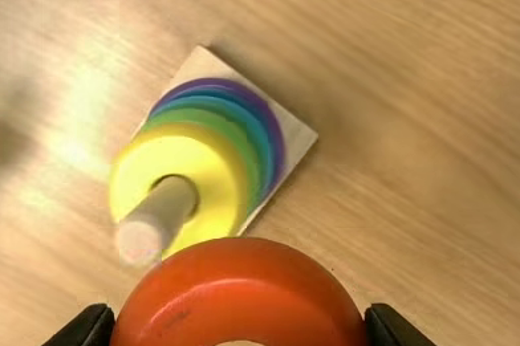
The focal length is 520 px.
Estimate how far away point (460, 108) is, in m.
0.297
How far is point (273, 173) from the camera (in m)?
0.252
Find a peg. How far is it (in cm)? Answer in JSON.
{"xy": [158, 222], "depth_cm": 12.8}
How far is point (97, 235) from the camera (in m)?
0.324
